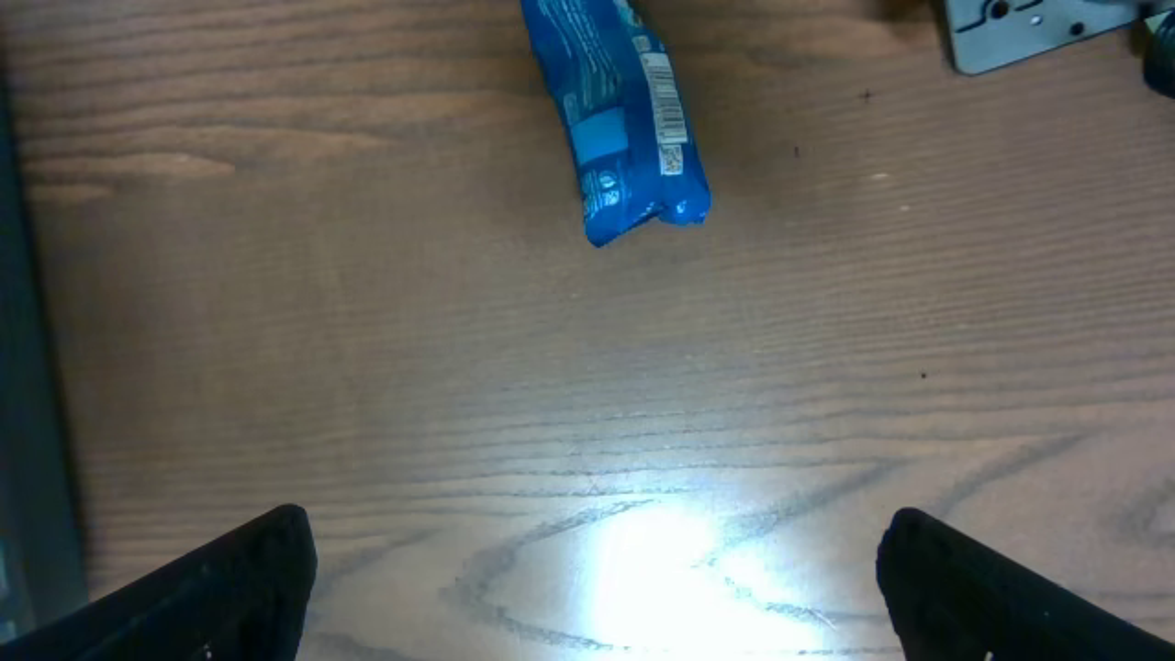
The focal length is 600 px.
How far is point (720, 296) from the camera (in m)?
0.269
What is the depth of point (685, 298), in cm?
27.0
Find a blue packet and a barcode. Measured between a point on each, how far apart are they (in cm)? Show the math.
Blue packet: at (601, 56), depth ≈ 23.2 cm
Barcode: at (658, 72), depth ≈ 23.3 cm
Gap in the image plane ≈ 2.3 cm
Depth gap = 23.3 - 23.2 = 0.1 cm
Total distance = √(gap in the image plane² + depth gap²) = √(2.3² + 0.1²) = 2.3 cm
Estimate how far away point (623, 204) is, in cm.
23.6
